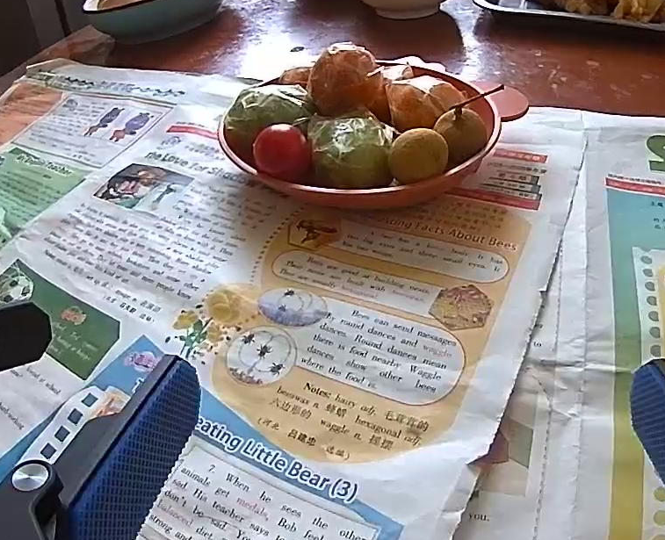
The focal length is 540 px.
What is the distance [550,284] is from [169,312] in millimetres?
163

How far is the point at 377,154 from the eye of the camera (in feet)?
0.778

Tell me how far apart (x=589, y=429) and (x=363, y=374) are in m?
0.083

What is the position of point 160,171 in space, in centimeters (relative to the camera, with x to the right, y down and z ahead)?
(-10.6, -5.7, 31.2)

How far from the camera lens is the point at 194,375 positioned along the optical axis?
0.117 m

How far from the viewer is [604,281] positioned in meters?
0.206

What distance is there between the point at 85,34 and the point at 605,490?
0.709m

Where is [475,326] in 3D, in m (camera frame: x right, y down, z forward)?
(0.054, 0.022, 0.202)

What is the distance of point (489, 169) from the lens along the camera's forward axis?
272 mm

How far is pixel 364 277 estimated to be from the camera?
23.2 centimetres

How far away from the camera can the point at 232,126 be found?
275mm

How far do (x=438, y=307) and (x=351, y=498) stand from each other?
85 mm

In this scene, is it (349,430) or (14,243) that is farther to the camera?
(14,243)

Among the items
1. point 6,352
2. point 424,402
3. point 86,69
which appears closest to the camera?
point 6,352

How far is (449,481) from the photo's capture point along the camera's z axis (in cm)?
15.8

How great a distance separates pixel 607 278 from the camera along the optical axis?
20.6cm

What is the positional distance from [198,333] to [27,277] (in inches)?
4.75

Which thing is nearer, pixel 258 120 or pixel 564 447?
pixel 564 447

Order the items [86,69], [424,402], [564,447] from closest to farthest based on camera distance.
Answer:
[564,447] < [424,402] < [86,69]

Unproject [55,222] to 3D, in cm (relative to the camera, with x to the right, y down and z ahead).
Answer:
(-16.7, -2.4, 29.2)

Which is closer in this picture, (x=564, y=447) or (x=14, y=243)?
(x=564, y=447)

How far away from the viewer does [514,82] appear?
1.125 feet

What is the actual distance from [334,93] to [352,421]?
0.160 meters
